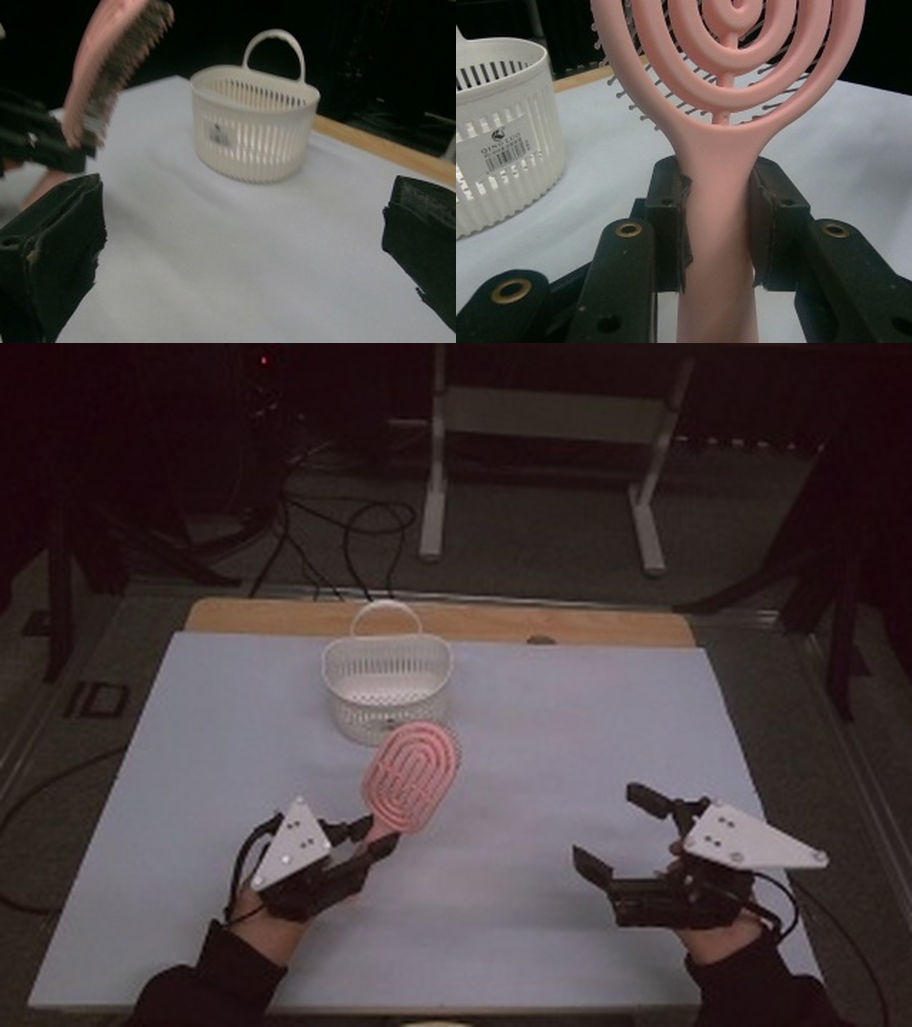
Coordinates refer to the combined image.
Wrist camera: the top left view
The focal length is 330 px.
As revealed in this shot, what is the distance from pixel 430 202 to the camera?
0.079m

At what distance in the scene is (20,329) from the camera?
6.2 cm

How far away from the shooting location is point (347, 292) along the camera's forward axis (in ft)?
0.953

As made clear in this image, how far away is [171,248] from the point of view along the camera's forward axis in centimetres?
32.3

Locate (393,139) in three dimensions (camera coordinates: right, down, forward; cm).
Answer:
(93.4, -18.2, 193.7)

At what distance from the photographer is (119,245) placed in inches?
12.67

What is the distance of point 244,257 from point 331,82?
58.79 inches

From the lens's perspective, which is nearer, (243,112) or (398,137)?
(243,112)

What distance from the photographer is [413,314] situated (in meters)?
0.277

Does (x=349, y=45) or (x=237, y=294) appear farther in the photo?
(x=349, y=45)

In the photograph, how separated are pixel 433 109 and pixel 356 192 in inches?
59.41

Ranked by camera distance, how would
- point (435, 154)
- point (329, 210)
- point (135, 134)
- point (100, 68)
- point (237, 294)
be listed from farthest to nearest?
point (435, 154)
point (135, 134)
point (329, 210)
point (237, 294)
point (100, 68)

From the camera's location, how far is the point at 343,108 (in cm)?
195.8

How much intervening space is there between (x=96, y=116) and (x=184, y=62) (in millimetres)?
1565

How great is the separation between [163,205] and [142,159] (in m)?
0.103

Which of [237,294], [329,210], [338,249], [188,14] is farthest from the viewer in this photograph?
[188,14]

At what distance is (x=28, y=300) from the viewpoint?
6.0 cm

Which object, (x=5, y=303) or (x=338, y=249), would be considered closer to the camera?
(x=5, y=303)

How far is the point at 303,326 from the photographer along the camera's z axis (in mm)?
263

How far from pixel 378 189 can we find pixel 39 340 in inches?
16.29

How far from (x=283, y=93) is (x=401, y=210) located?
14.40 inches

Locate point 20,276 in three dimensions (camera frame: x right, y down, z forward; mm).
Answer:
(-38, 19, 58)

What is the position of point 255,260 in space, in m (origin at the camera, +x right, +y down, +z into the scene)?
(0.025, 0.084, 0.315)
